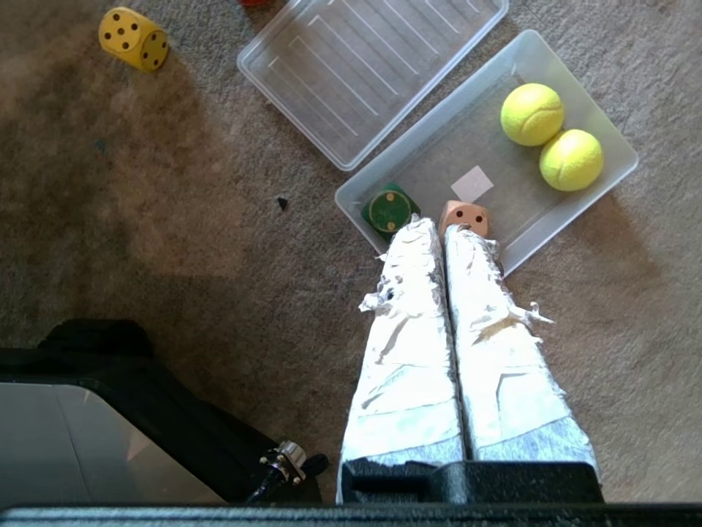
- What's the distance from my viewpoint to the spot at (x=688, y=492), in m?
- 0.546 m
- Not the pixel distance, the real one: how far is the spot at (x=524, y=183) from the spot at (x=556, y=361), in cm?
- 22.0 cm
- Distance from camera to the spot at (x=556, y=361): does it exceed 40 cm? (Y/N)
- Y
